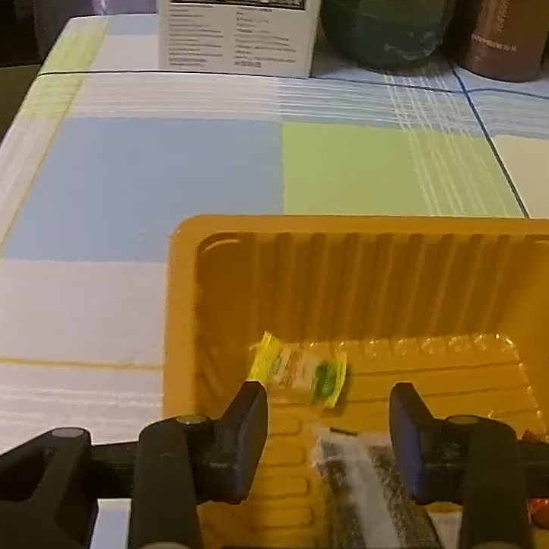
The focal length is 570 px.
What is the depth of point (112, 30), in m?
0.504
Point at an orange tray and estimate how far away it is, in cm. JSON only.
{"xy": [461, 309], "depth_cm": 30.0}
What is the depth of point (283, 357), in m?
0.274
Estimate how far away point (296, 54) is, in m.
0.459
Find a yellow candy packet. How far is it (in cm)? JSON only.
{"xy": [284, 367], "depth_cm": 27.0}
